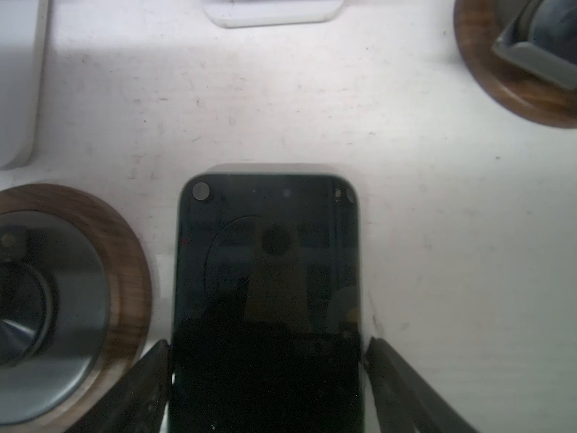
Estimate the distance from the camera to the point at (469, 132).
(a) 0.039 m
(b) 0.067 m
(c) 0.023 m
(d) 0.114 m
d
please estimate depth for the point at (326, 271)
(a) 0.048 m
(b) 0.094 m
b
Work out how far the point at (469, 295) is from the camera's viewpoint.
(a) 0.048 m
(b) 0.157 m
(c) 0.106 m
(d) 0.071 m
c
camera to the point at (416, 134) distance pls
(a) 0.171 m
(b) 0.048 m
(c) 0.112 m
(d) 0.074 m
c
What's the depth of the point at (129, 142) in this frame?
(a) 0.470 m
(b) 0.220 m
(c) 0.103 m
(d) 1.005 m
c
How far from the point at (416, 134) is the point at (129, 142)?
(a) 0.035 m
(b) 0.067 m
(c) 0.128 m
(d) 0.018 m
c
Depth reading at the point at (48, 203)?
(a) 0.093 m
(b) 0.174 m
a
